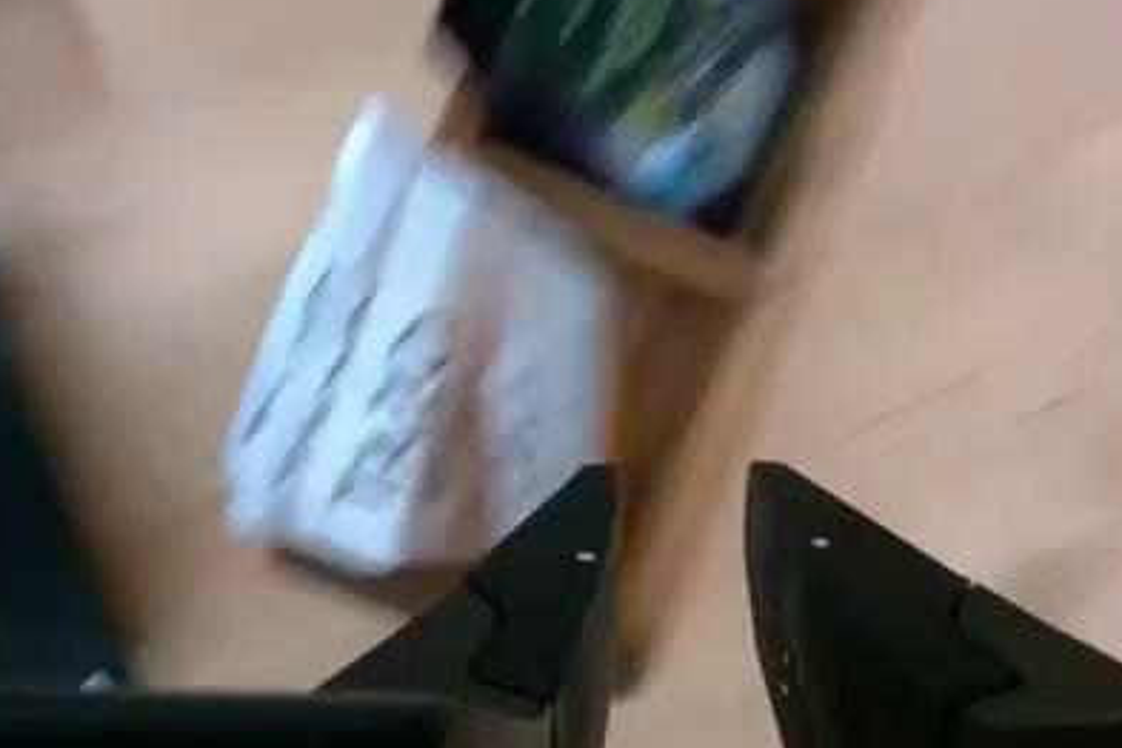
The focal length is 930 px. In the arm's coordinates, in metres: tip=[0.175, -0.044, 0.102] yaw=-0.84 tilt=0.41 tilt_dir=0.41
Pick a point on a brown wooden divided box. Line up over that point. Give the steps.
Brown wooden divided box: pixel (689, 272)
Going straight down, the gripper lands at: (544, 436)
Gap right in the picture ≈ 0.028 m
Gap up in the picture ≈ 0.038 m
Picture right, in the arm's axes = (cos(yaw), sin(yaw)) = (cos(-0.84), sin(-0.84)) = (0.667, -0.745)
Picture up, in the arm's axes = (-sin(yaw), cos(yaw)) = (0.745, 0.667)
Move = gap right × picture right + gap up × picture up = 0.028 × (0.667, -0.745) + 0.038 × (0.745, 0.667) = (0.047, 0.004) m
Target = tip + move = (0.175, -0.044) + (0.047, 0.004) = (0.222, -0.040) m
Length of the move = √(0.047² + 0.004²) = 0.047 m
Lined up to begin with (within 0.02 m)? 0.047 ≥ 0.02, so no
